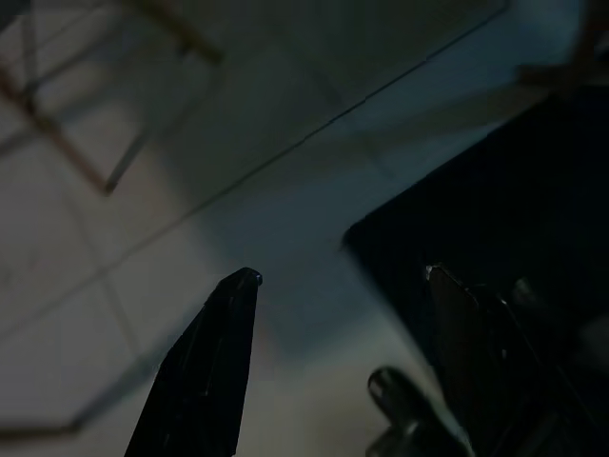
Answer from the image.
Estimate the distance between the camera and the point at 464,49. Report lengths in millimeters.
About 805 mm.
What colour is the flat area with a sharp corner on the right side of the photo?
The flat area on the right is black.
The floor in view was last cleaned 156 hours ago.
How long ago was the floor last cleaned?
The floor was last cleaned 156 hours ago.
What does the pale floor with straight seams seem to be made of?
Tiles.
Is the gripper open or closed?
It is open.
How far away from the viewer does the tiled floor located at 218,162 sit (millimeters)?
About 802 mm.
